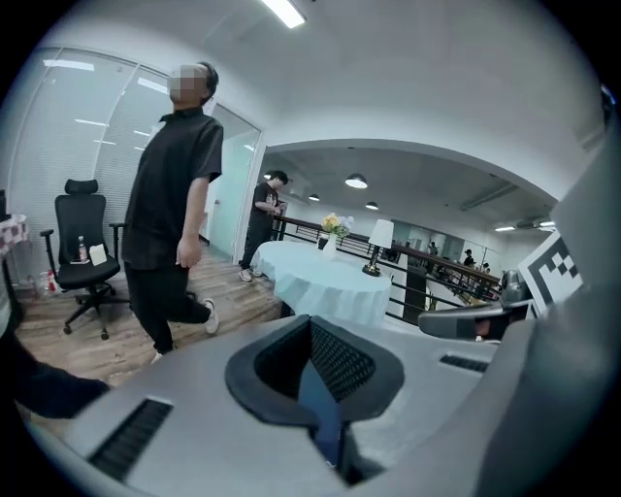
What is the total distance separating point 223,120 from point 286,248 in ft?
7.172

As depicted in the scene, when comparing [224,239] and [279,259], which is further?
[224,239]

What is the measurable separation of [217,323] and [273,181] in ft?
6.400

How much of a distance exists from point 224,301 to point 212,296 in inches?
6.28

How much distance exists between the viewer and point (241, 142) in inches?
86.19

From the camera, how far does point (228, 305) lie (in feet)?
4.388

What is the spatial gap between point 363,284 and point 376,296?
9.3 cm

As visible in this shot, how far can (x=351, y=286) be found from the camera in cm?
67.1

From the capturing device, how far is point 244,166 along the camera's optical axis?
85.80 inches

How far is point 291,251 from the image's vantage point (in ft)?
3.443

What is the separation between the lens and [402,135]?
4.174 feet

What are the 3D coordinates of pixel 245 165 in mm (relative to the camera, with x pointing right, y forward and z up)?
(-1100, 2172, 1377)

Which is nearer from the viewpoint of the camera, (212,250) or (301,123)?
(301,123)

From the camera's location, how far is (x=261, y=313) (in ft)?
4.501

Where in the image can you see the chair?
[85, 231]

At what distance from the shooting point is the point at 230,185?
7.777 ft

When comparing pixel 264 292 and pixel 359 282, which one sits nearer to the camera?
pixel 359 282

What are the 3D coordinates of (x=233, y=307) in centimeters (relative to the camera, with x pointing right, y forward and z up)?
(-78.2, 133.1, -61.8)
